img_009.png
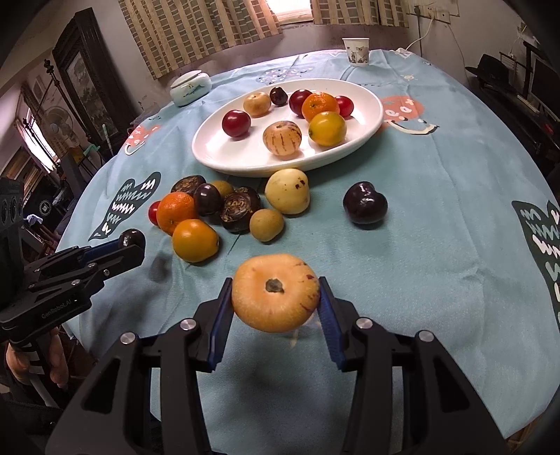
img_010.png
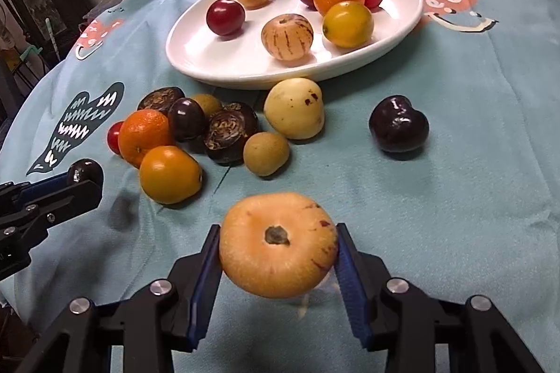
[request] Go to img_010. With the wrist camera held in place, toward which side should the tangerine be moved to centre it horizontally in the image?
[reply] right
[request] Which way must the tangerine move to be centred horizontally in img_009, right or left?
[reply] right
